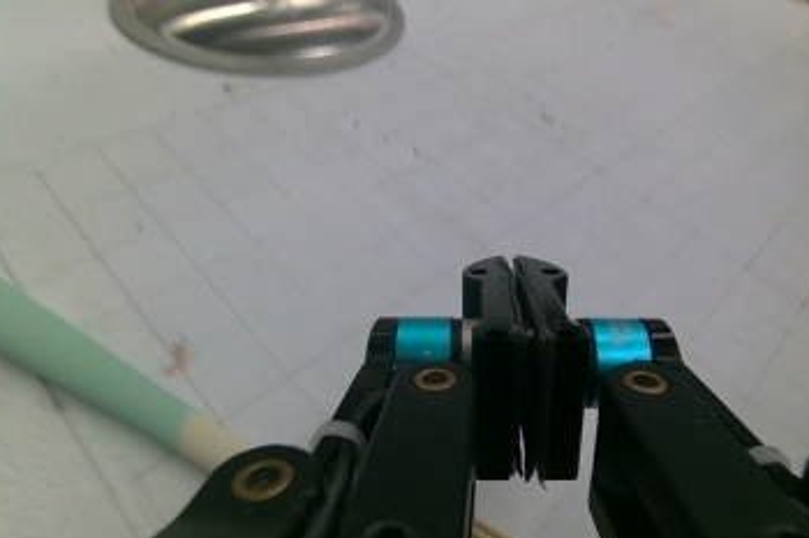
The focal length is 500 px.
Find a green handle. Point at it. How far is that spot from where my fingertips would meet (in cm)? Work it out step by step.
Where the fingertips would meet: at (505, 310), depth ~ 11.4 cm
Green handle: at (77, 370), depth ~ 12.7 cm
Forward = object depth - fingertip depth = 12.7 - 11.4 = 1.3 cm
Right of the fingertips ~ -10.8 cm
Down from the fingertips ~ 1.6 cm
Total distance = sqrt(forward**2 + right**2 + down**2) = sqrt(1.3**2 + (-10.8)**2 + 1.6**2) = 11.0 cm
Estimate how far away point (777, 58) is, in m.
0.35
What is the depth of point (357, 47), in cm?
25.6
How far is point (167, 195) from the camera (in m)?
0.17
